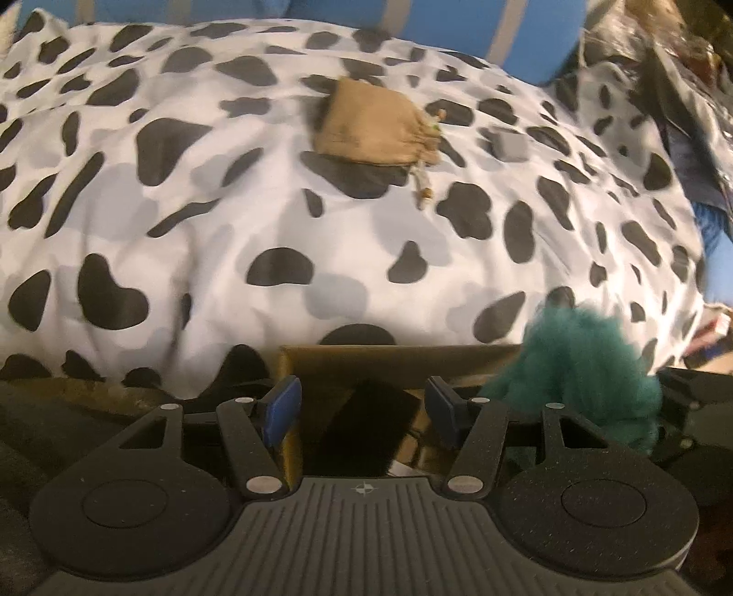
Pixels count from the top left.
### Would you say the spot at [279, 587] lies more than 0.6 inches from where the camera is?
yes

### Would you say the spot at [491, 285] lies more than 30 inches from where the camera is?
no

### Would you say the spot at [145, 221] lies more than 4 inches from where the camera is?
yes

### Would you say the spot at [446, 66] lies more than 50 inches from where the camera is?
no

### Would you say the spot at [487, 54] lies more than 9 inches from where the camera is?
yes

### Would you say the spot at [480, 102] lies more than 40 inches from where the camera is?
no

